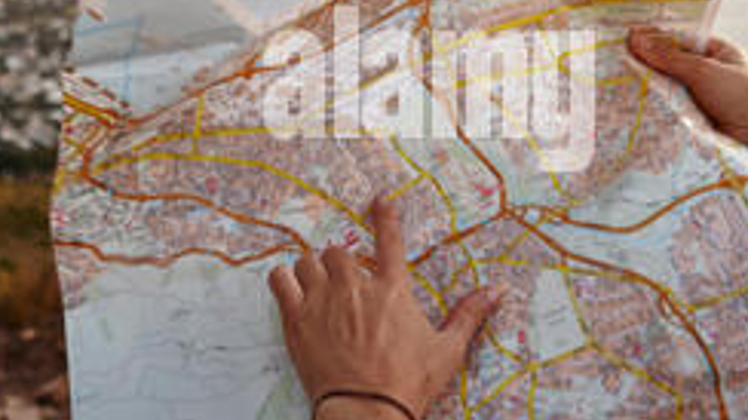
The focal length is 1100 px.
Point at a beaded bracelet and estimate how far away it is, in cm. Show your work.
Pixel: (372, 397)
Opposite edges: (320, 397), (418, 418)
Size in the image = √((418 − 320)² + (418 − 397)²) = 100 px
Real size ≈ 5.7 cm
Distance = focal length × real size ÷ size in the image = 1100 × 5.7 ÷ 100 = 62.7 cm
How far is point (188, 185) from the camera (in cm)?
72.7
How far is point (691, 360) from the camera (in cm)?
67.1
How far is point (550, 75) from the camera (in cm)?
79.4
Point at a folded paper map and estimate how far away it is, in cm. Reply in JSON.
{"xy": [476, 170], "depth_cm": 76.6}
